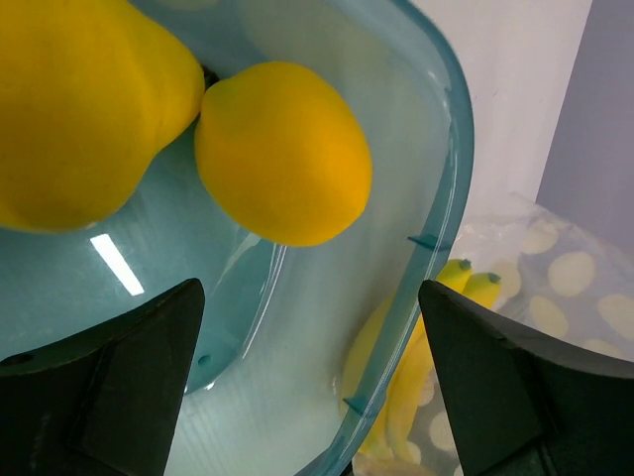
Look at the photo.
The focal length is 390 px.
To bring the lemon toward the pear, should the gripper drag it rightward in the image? no
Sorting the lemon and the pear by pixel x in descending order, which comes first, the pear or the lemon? the lemon
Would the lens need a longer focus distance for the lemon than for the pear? yes
